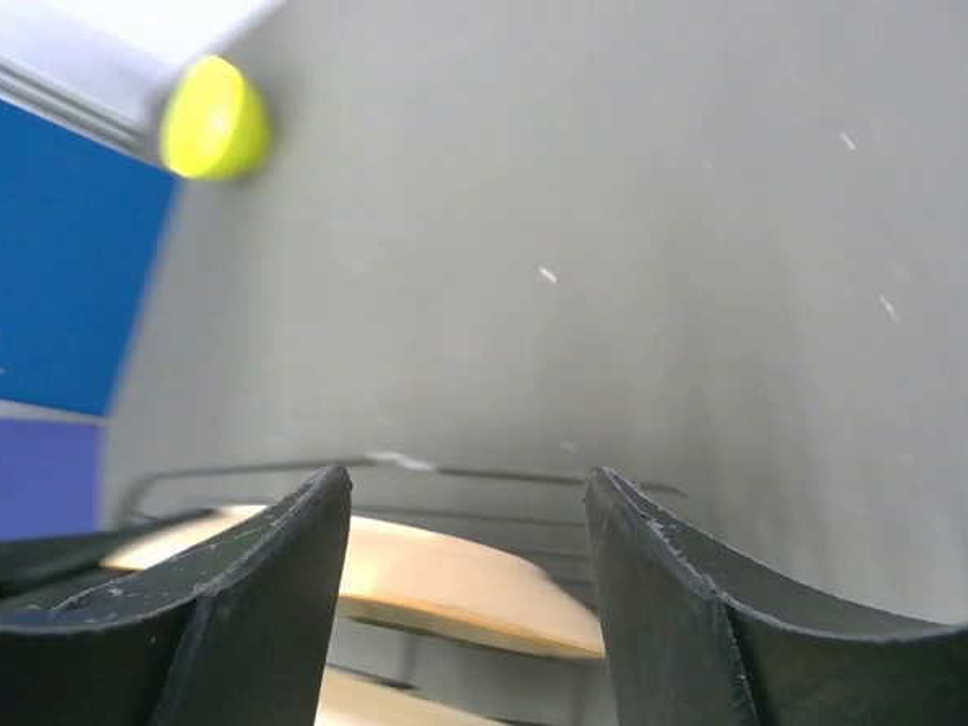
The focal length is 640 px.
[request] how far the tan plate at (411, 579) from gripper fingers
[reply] 0.057 metres
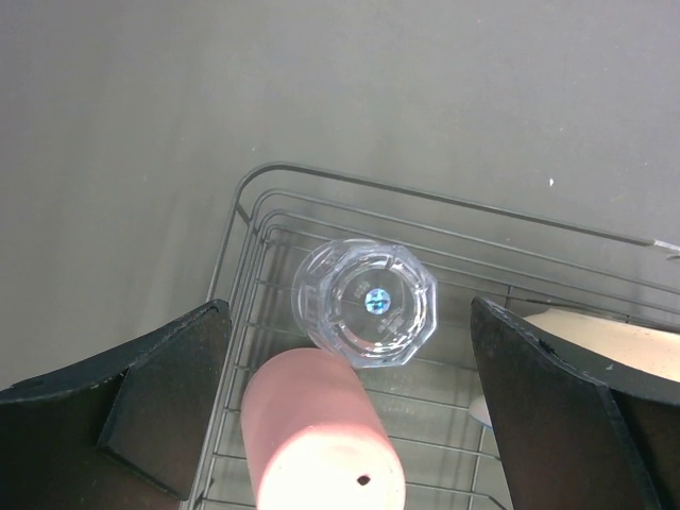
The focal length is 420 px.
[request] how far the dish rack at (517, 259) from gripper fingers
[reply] 0.258 metres
